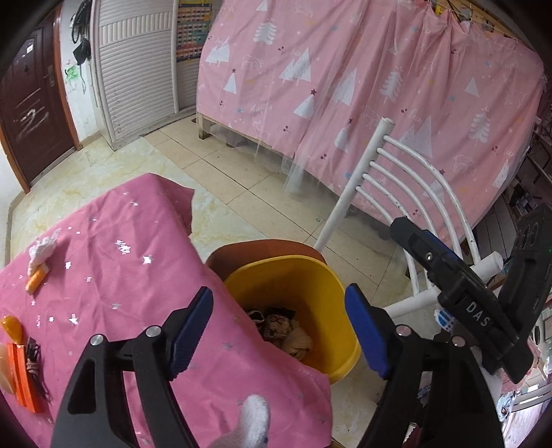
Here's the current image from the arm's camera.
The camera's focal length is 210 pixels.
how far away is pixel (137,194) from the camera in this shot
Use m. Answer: 0.251 m
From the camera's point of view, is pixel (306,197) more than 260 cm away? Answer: no
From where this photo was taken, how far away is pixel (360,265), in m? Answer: 1.154 m
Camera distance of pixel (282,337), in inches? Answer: 17.8 in
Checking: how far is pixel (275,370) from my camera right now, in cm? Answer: 17.0 cm
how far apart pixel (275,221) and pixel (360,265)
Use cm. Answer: 56.4 cm
